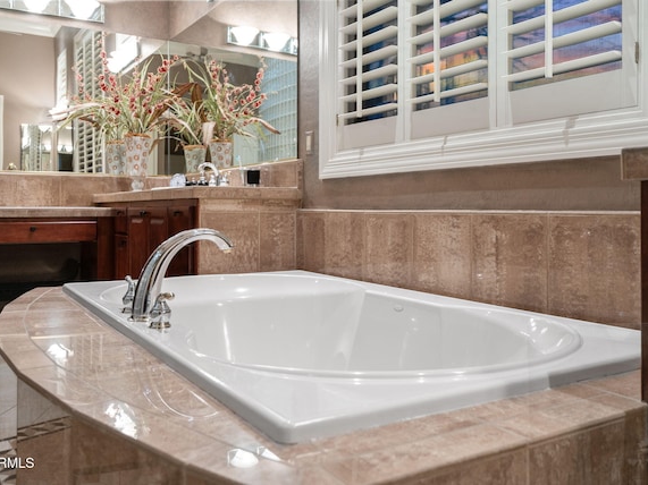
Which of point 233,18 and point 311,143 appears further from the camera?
point 233,18

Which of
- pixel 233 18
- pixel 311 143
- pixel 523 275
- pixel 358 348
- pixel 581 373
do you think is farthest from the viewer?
pixel 233 18

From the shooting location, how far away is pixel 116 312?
5.29ft

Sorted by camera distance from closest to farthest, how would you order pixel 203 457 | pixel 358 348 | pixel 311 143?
pixel 203 457, pixel 358 348, pixel 311 143

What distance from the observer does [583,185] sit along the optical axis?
1.63 meters

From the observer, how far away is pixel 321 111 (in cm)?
268

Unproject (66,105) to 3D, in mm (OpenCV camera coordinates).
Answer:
(-1743, -925, 4199)

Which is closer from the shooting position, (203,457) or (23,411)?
(203,457)

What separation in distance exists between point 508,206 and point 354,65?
940mm

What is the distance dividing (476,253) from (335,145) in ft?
3.00

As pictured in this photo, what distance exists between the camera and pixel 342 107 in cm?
257

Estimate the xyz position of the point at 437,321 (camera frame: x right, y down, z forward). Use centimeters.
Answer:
(33, 23, 180)

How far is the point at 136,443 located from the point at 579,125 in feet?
4.38

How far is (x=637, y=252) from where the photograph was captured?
1.48 m

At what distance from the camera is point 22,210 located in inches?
138

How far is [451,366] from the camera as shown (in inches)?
68.1

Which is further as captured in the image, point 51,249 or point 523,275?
point 51,249

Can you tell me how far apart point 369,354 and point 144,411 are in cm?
122

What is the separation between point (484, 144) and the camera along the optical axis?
1883 mm

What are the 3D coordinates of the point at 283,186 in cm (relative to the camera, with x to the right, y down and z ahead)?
(-20, -27, 303)

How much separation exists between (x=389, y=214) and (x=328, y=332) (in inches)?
18.9

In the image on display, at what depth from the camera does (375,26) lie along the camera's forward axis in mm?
2364

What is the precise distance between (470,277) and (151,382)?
1.17 m
